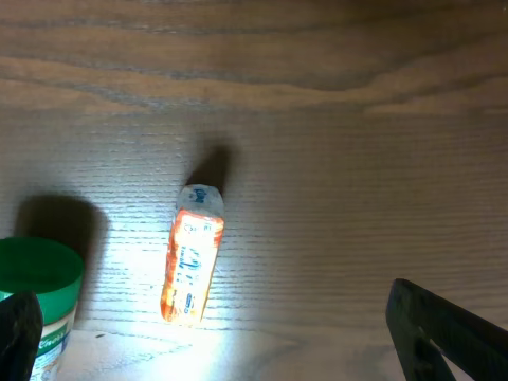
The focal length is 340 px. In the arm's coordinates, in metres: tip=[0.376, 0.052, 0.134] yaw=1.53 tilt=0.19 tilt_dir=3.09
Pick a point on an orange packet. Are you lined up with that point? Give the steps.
Orange packet: pixel (196, 233)
Where the gripper would land: (206, 211)
Gap right in the picture ≈ -0.006 m
Gap up in the picture ≈ -0.011 m
Picture right, in the arm's axes = (cos(yaw), sin(yaw)) = (cos(1.53), sin(1.53)) = (0.041, 0.999)
Picture up, in the arm's axes = (-sin(yaw), cos(yaw)) = (-0.999, 0.041)
Move = gap right × picture right + gap up × picture up = -0.006 × (0.041, 0.999) + (-0.011) × (-0.999, 0.041) = (0.011, -0.006) m
Target = tip + move = (0.376, 0.052) + (0.011, -0.006) = (0.387, 0.046) m
Length of the move = √(0.011² + (-0.006)²) = 0.013 m
Lined up (within 0.02 m)? 0.013 < 0.02, so yes
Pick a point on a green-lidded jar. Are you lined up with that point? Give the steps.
Green-lidded jar: pixel (15, 265)
Where the gripper would land: (206, 211)
Gap right in the picture ≈ -0.117 m
Gap up in the picture ≈ -0.038 m
Picture right, in the arm's axes = (cos(yaw), sin(yaw)) = (cos(1.53), sin(1.53)) = (0.041, 0.999)
Picture up, in the arm's axes = (-sin(yaw), cos(yaw)) = (-0.999, 0.041)
Move = gap right × picture right + gap up × picture up = -0.117 × (0.041, 0.999) + (-0.038) × (-0.999, 0.041) = (0.033, -0.118) m
Target = tip + move = (0.376, 0.052) + (0.033, -0.118) = (0.409, -0.066) m
Length of the move = √(0.033² + (-0.118)²) = 0.123 m
Lined up (within 0.02 m)? 0.123 ≥ 0.02, so no
